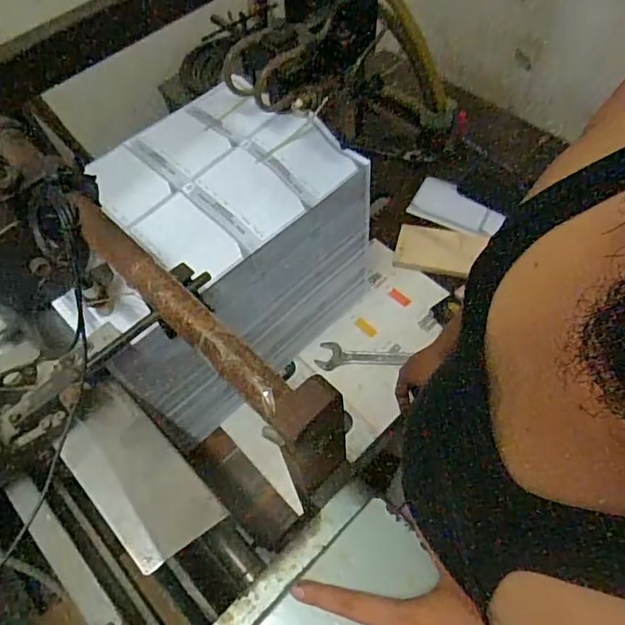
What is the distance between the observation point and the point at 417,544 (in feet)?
1.470

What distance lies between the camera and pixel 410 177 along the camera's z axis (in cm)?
111.1

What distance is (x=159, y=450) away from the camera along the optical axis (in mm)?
564

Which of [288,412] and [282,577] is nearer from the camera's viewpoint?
[288,412]

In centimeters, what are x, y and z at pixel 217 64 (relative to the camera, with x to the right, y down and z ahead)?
(-26.1, -68.4, 145.7)

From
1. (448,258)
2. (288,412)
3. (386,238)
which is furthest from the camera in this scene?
(386,238)

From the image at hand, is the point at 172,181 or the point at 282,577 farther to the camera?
the point at 172,181

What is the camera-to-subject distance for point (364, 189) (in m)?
0.761

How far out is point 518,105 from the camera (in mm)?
1447

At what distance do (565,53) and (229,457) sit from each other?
1270mm

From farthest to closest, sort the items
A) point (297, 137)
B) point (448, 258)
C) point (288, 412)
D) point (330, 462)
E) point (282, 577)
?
point (448, 258)
point (297, 137)
point (330, 462)
point (282, 577)
point (288, 412)

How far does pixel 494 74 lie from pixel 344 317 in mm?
839

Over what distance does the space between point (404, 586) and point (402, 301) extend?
59.5cm

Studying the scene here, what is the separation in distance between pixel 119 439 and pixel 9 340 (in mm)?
176

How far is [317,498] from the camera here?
483 millimetres

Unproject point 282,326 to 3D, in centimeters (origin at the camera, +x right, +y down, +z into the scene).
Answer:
(-4.8, 2.3, 84.0)

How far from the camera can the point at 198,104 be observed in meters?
0.797

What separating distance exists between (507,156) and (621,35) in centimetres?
54.5

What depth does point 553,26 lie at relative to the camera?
1257 millimetres

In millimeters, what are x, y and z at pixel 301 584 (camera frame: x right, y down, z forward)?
(-9, 225, 436)

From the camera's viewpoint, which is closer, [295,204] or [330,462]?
[330,462]

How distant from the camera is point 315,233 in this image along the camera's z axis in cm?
74.7

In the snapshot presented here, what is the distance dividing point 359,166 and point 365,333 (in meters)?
0.324
